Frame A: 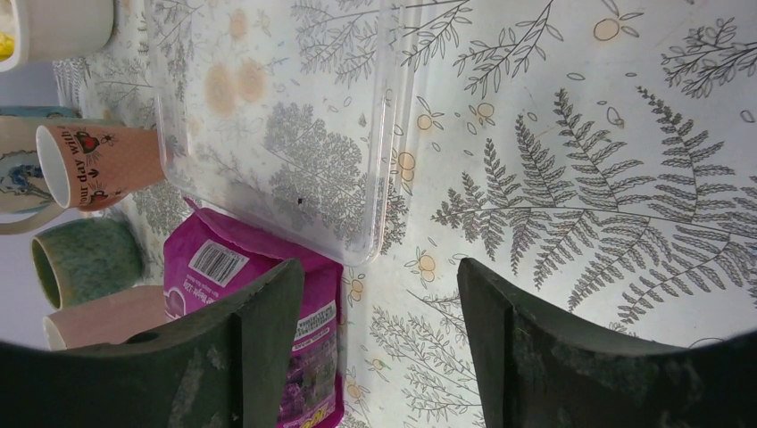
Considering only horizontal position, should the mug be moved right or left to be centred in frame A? Right.
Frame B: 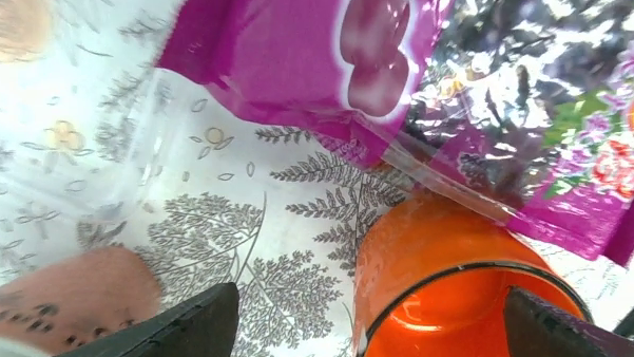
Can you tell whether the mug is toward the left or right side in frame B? Right.
